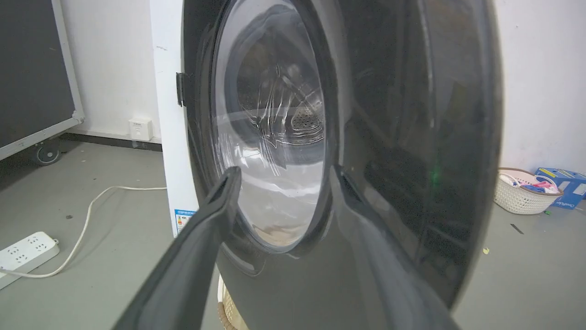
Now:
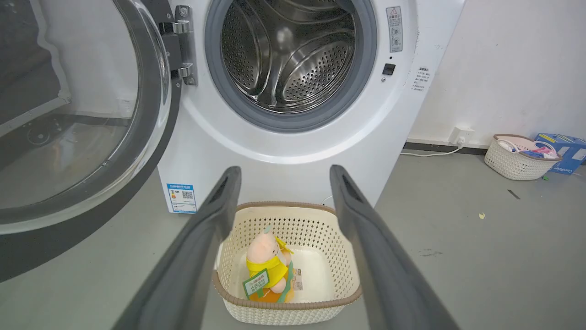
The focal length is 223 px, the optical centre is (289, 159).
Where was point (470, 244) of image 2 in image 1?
[475, 281]
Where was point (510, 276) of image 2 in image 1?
[516, 315]
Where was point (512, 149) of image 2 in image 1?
[513, 183]
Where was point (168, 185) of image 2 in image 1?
[176, 210]
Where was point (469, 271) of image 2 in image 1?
[474, 309]
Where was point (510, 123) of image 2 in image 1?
[510, 157]
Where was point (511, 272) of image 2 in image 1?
[516, 311]
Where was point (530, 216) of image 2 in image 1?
[534, 251]
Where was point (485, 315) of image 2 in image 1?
out of view
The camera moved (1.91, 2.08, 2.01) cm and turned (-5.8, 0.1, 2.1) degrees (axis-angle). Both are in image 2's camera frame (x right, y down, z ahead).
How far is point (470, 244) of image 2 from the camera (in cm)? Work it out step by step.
Same point in image 1: (475, 281)
Lens distortion: too large to triangulate
Estimated depth ≈ 71.1 cm
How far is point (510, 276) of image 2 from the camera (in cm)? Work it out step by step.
Same point in image 1: (516, 315)
Lens distortion: too large to triangulate
Estimated depth ≈ 62.2 cm
